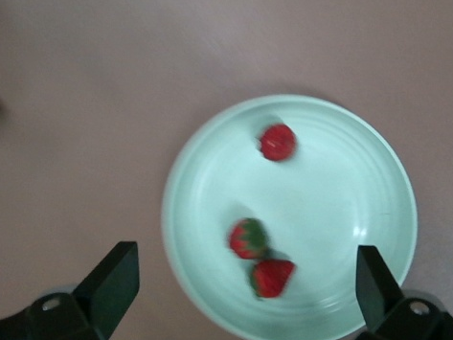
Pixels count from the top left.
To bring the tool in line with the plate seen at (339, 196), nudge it right.
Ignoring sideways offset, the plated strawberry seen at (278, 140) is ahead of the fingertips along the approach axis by 5.2 in.
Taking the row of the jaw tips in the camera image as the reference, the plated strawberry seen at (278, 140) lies above it.
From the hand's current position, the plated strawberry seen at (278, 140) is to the right.
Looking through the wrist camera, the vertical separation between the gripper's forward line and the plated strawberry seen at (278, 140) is 1.5 in up.
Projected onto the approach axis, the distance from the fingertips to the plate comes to 5.7 in.
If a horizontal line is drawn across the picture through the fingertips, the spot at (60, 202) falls above it.
